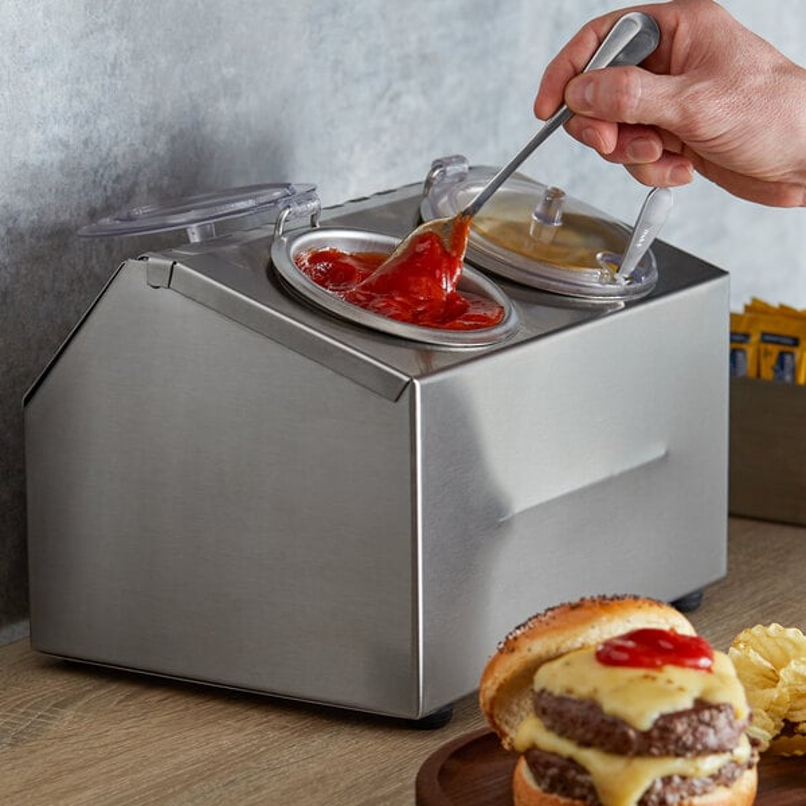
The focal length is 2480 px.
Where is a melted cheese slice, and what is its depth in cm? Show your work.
Position in the image: (642, 685)
Opposite edges: (535, 680), (744, 696)
Apparent size = √((744 − 535)² + (696 − 680)²) = 210 px
Physical size ≈ 8.2 cm
Distance from the camera = focal length × physical size ÷ apparent size = 2480 × 8.2 ÷ 210 = 96.8 cm
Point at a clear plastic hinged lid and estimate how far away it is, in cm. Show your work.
Position in the image: (539, 234)
Opposite edges: (426, 180), (652, 288)
Apparent size = √((652 − 426)² + (288 − 180)²) = 250 px
Physical size ≈ 13.3 cm
Distance from the camera = focal length × physical size ÷ apparent size = 2480 × 13.3 ÷ 250 = 131.9 cm
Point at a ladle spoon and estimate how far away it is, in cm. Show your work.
Position in the image: (609, 53)
Opposite edges: (396, 262), (652, 18)
Apparent size = √((652 − 396)² + (262 − 18)²) = 354 px
Physical size ≈ 17.8 cm
Distance from the camera = focal length × physical size ÷ apparent size = 2480 × 17.8 ÷ 354 = 124.7 cm
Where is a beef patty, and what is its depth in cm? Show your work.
Position in the image: (636, 742)
Opposite edges: (536, 712), (740, 736)
Apparent size = √((740 − 536)² + (736 − 712)²) = 205 px
Physical size ≈ 8.0 cm
Distance from the camera = focal length × physical size ÷ apparent size = 2480 × 8.0 ÷ 205 = 96.8 cm
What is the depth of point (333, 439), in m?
1.147
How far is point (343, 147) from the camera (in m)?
1.464
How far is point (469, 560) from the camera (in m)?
1.165
